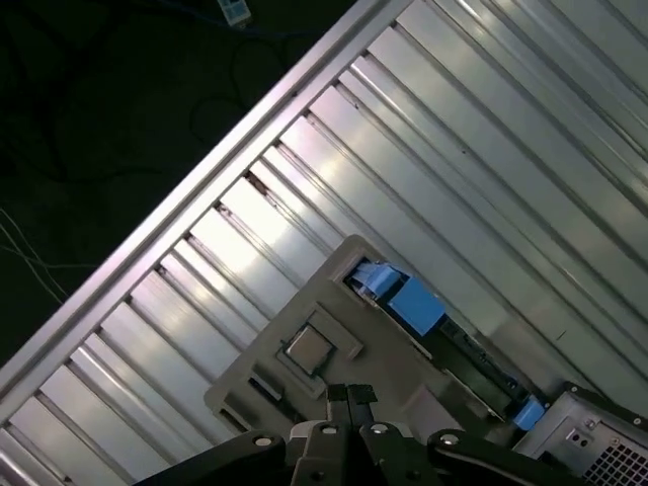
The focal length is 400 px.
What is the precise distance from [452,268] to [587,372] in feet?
0.540

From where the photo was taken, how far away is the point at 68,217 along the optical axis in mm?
1208

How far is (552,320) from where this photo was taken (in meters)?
0.380

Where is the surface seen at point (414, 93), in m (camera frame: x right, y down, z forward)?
(0.089, -0.147, 0.382)

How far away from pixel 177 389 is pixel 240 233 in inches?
6.13

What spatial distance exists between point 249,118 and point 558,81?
0.984 ft

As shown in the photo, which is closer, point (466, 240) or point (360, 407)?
point (360, 407)

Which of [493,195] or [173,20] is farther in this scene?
[173,20]

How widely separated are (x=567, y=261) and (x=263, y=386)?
1.003 ft

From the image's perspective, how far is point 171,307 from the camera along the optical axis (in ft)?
1.221

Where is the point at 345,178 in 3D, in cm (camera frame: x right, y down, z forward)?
(2.3, -6.5, 37.9)

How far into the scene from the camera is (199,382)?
0.371 m

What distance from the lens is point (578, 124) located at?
385 millimetres

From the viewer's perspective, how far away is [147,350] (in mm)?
371

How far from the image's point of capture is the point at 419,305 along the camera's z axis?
21.5 centimetres

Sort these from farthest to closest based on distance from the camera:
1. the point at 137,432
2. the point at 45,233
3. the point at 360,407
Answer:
1. the point at 45,233
2. the point at 137,432
3. the point at 360,407

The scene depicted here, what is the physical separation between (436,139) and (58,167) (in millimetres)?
1236

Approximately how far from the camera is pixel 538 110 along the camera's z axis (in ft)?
1.261

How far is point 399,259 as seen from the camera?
0.378 m

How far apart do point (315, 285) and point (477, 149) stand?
201 mm

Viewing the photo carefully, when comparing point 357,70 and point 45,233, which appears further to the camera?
point 45,233

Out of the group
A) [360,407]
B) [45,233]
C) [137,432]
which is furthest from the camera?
[45,233]

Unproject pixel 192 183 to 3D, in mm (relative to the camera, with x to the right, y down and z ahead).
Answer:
(-120, -59, 374)
